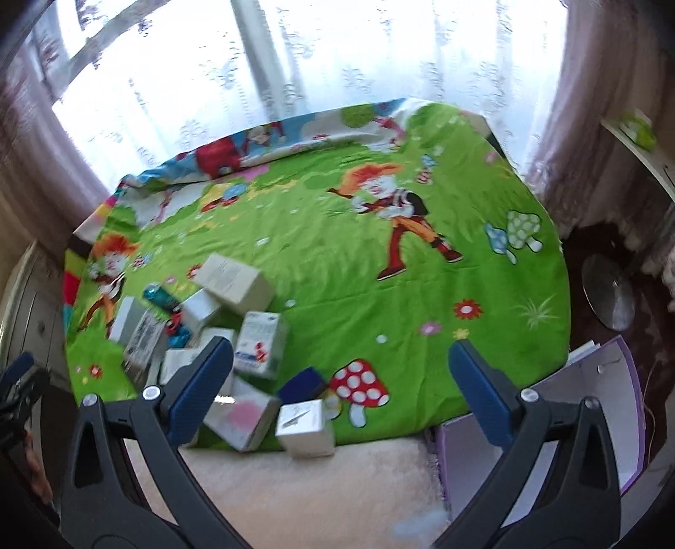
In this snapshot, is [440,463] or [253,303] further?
[253,303]

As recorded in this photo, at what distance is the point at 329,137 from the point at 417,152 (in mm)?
216

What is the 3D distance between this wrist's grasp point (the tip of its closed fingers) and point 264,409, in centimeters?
15.3

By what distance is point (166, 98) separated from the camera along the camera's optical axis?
0.48m

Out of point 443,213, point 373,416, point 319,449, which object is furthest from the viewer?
point 443,213

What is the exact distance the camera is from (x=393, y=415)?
223mm

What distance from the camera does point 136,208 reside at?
517mm

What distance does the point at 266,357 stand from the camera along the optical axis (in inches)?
9.52

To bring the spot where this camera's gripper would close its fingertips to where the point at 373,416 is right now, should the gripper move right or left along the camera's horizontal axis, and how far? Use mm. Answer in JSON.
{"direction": "right", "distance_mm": 30}

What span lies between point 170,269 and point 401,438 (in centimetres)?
44.3

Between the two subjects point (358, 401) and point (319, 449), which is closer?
point (319, 449)

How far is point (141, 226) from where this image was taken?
50.3 centimetres

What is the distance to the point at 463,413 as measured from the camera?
0.21 m

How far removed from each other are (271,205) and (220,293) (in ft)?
0.71

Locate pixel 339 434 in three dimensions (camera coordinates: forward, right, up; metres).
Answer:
(0.219, -0.002, -0.170)

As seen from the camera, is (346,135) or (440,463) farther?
(346,135)

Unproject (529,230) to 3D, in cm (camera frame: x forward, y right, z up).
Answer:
(27.6, 24.8, 4.4)

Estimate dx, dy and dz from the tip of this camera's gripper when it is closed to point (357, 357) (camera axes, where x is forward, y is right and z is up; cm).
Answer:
(13.9, 1.6, -6.5)

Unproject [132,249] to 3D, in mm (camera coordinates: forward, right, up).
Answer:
(462, -488, 33)

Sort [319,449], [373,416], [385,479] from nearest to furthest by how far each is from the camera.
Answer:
[385,479]
[319,449]
[373,416]

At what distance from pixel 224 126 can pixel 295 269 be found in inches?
22.31

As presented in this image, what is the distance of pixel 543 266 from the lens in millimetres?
259

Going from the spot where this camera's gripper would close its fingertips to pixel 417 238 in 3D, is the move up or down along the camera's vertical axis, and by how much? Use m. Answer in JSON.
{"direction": "up", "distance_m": 0.071}

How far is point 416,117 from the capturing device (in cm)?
43.3

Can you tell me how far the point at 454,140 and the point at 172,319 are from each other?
50.1 centimetres

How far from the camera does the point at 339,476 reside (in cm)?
16.4

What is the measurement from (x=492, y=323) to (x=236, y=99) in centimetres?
76.5
